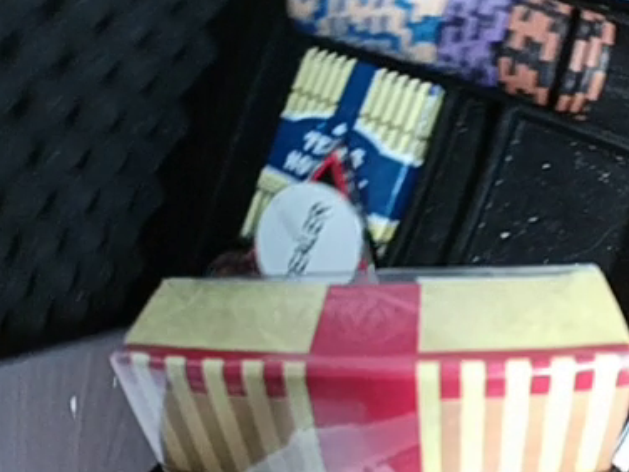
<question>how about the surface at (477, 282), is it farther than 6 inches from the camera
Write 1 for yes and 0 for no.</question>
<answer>0</answer>
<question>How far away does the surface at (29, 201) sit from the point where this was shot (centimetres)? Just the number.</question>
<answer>18.3</answer>
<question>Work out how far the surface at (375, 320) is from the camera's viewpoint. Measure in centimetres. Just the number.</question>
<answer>6.8</answer>
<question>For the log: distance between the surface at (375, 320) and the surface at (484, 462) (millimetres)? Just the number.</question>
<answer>23</answer>
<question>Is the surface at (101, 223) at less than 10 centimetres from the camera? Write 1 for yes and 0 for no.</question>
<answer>0</answer>
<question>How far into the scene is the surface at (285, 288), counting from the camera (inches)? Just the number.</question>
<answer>3.0</answer>
